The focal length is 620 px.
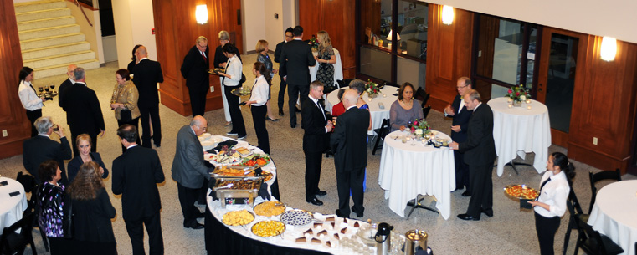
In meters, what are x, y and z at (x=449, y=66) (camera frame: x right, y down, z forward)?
(2.36, -1.10, 11.21)

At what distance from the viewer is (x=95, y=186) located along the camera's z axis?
19.1 ft

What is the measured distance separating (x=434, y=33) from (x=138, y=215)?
22.8ft

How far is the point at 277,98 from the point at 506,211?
5968mm

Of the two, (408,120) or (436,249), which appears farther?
(408,120)

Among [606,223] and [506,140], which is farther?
[506,140]

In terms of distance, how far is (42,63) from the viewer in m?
14.2

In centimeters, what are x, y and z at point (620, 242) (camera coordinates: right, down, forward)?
(290, 111, 599)

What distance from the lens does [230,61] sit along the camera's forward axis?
32.9 ft

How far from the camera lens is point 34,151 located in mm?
6957

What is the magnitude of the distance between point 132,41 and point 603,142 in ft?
31.9

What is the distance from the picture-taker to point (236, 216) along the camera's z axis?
20.1 feet

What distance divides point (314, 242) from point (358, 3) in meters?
8.18

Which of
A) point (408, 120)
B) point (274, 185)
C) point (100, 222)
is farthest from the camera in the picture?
point (408, 120)

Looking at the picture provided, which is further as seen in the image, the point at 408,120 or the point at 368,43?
the point at 368,43

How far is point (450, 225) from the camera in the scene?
756 cm

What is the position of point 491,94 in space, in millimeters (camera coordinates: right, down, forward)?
(3054, -575, 11000)

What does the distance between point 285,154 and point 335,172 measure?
3.34 feet

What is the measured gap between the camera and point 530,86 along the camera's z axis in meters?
10.2

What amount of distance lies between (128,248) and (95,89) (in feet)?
22.8

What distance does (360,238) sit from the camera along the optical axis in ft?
19.0

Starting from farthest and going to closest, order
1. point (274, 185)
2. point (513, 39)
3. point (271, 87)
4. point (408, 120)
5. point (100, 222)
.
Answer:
point (271, 87) > point (513, 39) > point (408, 120) > point (274, 185) > point (100, 222)

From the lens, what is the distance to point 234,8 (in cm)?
1566
